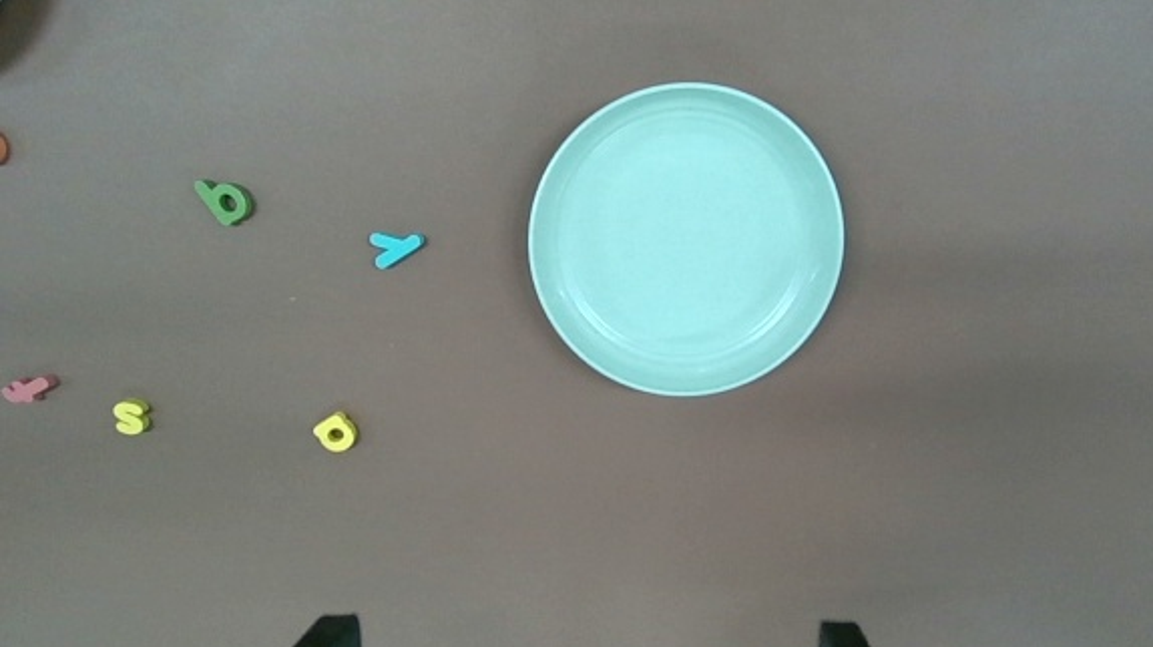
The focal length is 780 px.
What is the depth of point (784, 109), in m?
0.489
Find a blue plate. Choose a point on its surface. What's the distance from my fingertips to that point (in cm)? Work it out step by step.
Where the fingertips would meet: pixel (596, 638), depth ≈ 16.4 cm
Blue plate: pixel (685, 242), depth ≈ 51.0 cm
Ahead = object depth − fingertip depth = 51.0 − 16.4 = 34.6 cm
Right of the fingertips ≈ 3.6 cm
Down from the fingertips ≈ -13.3 cm
Total distance = √(ahead² + right² + down²) = √(34.6² + 3.6² + (-13.3)²) = 37.2 cm
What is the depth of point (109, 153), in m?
0.495
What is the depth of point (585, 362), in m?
0.539
